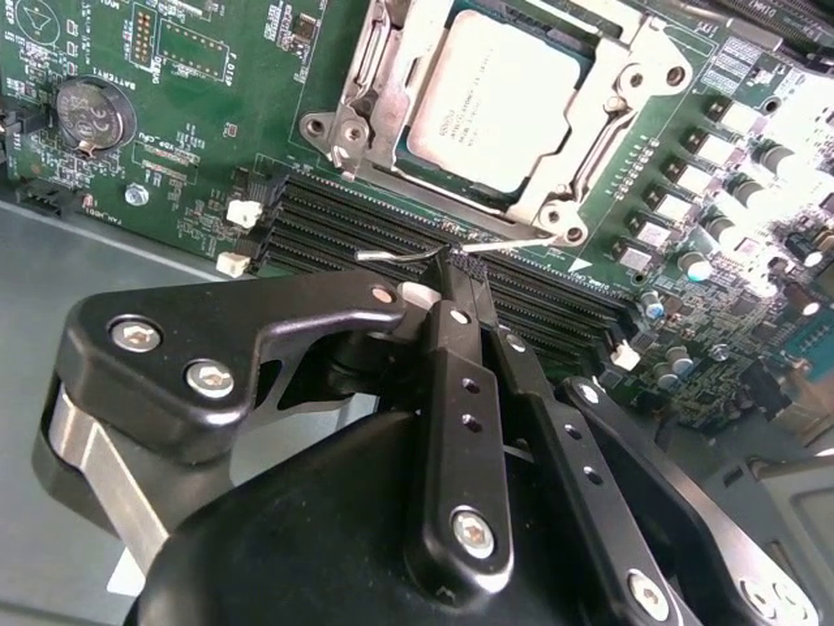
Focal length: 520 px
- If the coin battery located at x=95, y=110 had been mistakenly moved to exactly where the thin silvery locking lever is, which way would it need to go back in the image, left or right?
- left
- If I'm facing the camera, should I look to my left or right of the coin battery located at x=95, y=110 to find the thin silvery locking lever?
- left
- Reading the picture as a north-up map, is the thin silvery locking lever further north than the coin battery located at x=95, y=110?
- no
